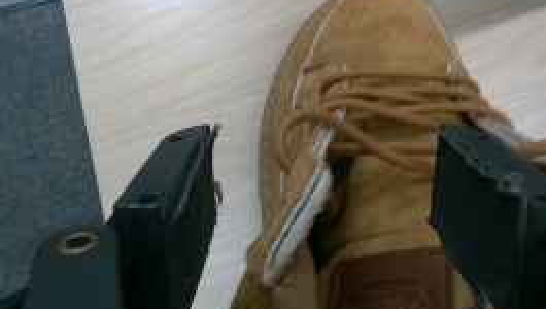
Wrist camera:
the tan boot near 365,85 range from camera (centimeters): 19
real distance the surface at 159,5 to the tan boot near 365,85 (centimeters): 19
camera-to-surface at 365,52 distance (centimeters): 21
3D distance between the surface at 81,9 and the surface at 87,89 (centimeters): 7
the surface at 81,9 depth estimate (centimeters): 32
